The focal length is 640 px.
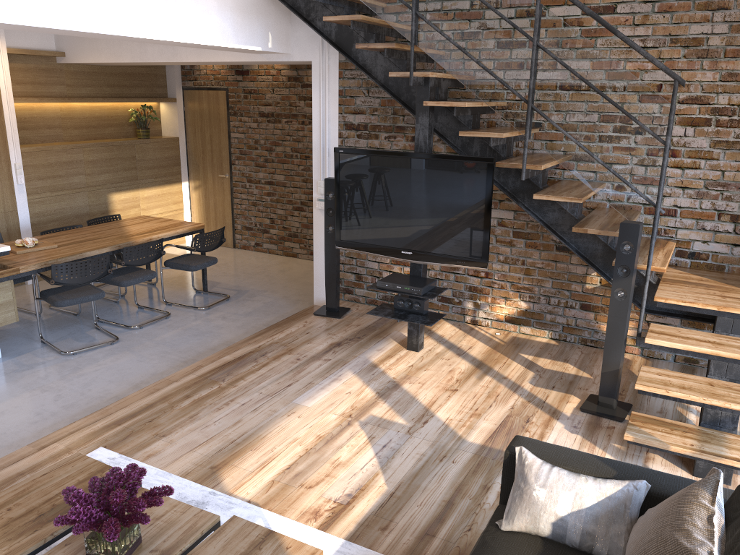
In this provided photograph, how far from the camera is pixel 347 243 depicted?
481 centimetres

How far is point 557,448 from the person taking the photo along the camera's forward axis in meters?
2.49

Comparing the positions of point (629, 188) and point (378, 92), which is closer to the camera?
point (629, 188)

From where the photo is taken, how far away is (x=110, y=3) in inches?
158

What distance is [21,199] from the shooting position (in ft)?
22.6

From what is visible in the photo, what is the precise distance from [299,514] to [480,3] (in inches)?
122

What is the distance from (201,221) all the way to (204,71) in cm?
203

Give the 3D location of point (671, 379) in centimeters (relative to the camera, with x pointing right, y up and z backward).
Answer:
(171, -52, -364)

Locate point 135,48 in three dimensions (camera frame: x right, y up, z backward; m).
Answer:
(-2.40, 2.45, -6.57)

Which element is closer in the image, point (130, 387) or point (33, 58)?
point (130, 387)

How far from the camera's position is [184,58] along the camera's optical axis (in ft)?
20.7

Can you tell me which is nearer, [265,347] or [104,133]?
[265,347]

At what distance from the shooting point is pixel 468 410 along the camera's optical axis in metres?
4.03

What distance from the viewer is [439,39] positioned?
161 inches

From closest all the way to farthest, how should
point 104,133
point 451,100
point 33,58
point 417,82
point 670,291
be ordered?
point 670,291, point 417,82, point 451,100, point 33,58, point 104,133

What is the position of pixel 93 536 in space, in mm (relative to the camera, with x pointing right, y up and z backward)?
(-922, -832, -2138)

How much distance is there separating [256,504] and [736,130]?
3.82 meters

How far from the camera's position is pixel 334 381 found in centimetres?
440

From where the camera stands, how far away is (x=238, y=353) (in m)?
4.82

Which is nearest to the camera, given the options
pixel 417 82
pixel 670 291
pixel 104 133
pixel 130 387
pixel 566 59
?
pixel 566 59

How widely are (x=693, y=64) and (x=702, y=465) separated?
103 inches

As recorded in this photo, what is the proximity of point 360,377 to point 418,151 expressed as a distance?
5.36 feet

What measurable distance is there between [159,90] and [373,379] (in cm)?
593
